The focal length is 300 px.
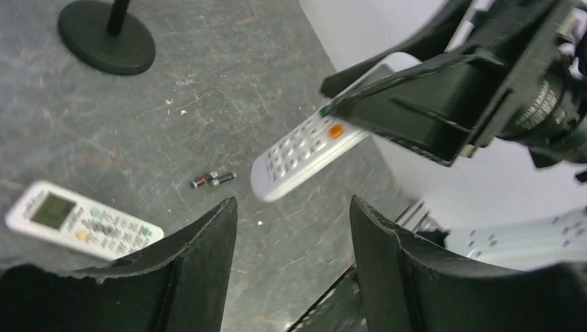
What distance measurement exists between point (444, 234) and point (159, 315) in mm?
530

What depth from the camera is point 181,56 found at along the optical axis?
0.486 meters

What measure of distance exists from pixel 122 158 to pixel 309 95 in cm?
43.1

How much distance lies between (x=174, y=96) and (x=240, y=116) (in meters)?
0.115

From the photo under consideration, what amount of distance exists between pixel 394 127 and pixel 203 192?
310mm

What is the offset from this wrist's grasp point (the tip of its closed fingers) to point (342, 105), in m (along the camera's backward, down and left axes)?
(-0.028, -0.056, -0.029)

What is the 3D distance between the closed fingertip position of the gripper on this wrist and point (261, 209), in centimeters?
32.9

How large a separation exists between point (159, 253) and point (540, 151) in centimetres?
25.8

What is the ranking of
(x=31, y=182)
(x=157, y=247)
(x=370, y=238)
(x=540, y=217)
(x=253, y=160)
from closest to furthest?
(x=157, y=247)
(x=370, y=238)
(x=31, y=182)
(x=253, y=160)
(x=540, y=217)

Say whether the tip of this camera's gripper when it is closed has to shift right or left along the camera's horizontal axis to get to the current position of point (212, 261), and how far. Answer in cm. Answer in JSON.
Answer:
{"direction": "left", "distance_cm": 2.7}

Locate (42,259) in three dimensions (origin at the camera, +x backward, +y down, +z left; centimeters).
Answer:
(-27.9, 8.9, 24.2)

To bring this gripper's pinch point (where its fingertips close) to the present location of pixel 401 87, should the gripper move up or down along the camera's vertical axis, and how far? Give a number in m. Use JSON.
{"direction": "up", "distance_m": 0.066}

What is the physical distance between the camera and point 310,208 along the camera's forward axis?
1.780 ft

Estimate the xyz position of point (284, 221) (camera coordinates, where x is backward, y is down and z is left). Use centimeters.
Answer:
(-49.1, 9.1, 2.2)

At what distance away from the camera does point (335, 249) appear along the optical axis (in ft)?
1.779

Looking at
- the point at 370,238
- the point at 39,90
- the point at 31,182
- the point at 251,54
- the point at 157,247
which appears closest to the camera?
the point at 157,247

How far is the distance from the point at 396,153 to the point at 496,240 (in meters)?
0.402

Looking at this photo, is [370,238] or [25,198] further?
[25,198]

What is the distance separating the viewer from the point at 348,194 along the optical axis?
2.080 ft

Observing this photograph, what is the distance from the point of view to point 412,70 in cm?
17.1

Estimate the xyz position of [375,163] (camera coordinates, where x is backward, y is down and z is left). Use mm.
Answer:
(-760, -6, -197)

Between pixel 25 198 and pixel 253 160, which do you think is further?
pixel 253 160

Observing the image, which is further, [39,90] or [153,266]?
[39,90]

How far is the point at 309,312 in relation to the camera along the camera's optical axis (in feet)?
1.477

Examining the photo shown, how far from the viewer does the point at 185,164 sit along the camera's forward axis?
41.5cm

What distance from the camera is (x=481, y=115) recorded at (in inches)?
6.78

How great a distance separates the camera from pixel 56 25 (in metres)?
0.374
